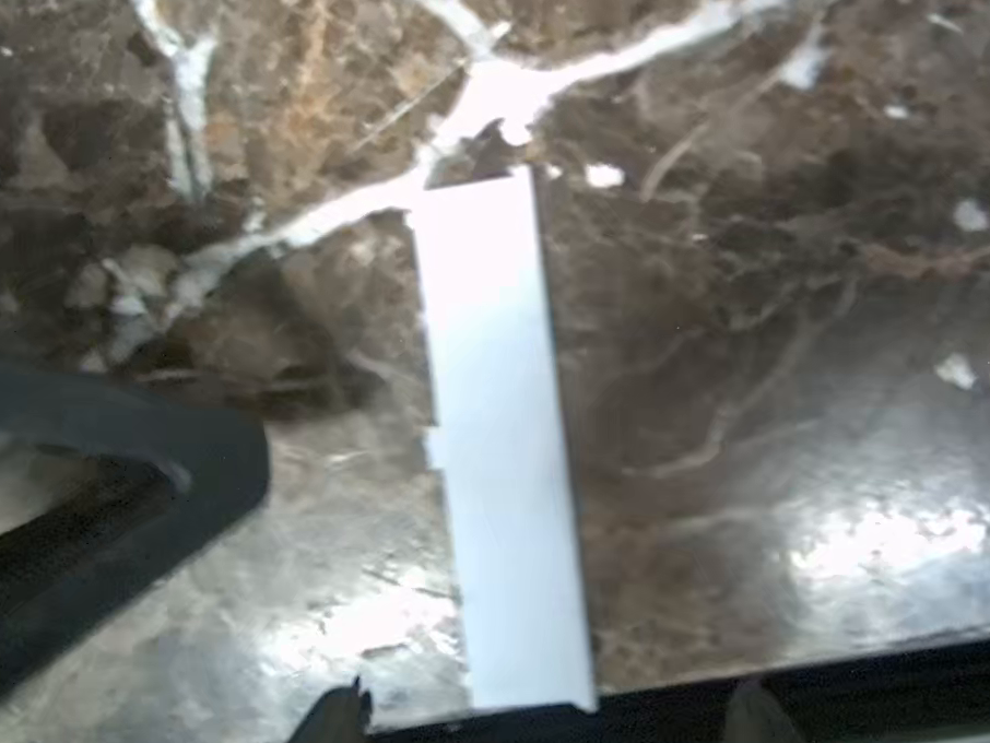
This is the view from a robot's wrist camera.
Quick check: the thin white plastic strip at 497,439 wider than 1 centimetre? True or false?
True
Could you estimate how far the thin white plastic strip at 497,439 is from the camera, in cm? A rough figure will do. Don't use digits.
Fifteen centimetres
